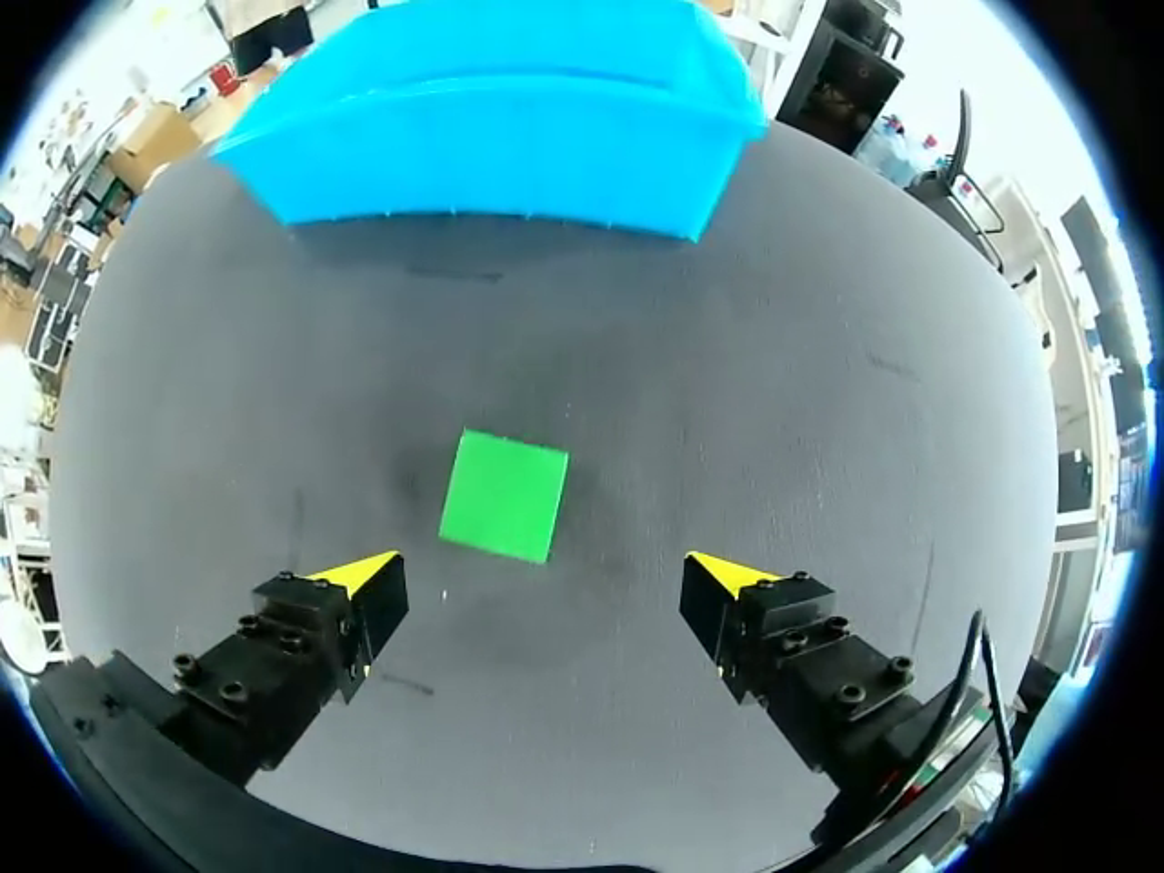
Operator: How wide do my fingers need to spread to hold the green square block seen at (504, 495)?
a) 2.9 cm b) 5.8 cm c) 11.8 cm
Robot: a) 2.9 cm
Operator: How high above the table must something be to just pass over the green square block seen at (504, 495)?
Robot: 2.8 cm
